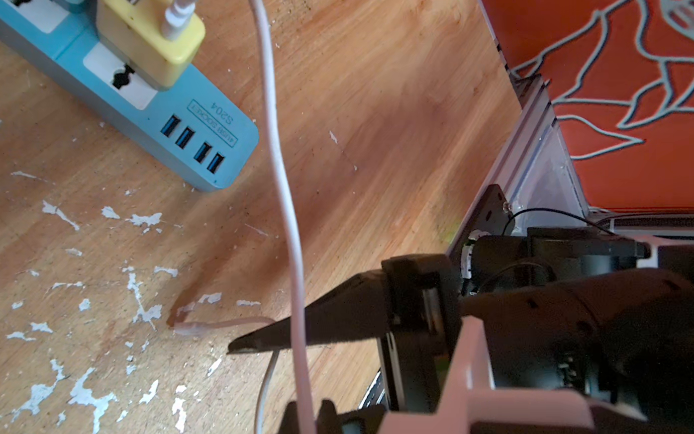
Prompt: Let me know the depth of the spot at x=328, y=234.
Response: Estimated at 29 centimetres.

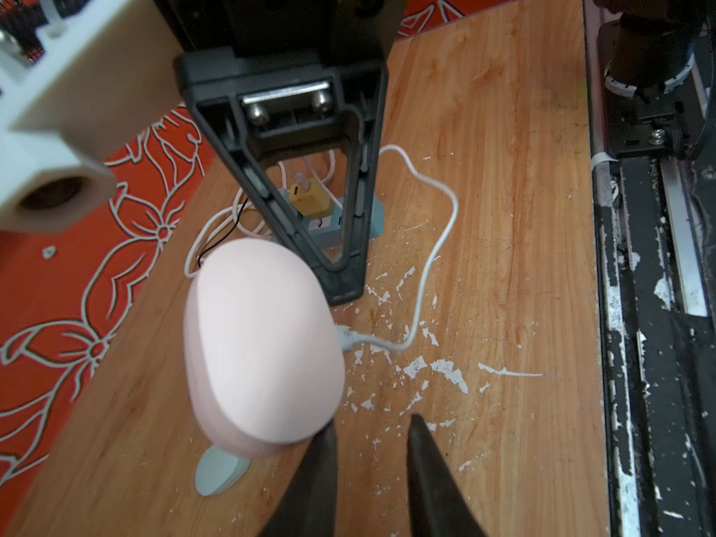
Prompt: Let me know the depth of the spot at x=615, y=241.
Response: Estimated at 26 centimetres.

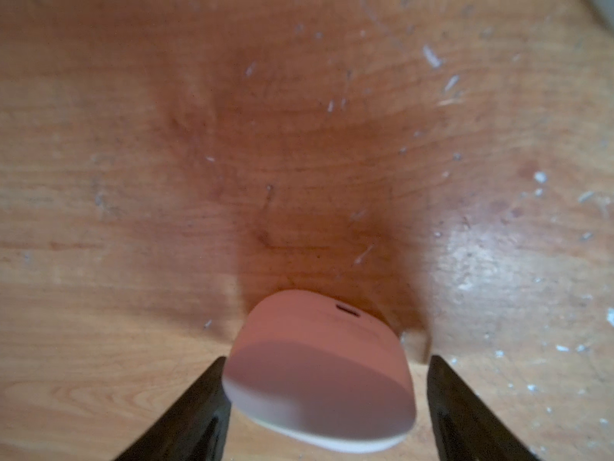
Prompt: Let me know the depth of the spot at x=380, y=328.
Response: Estimated at 9 centimetres.

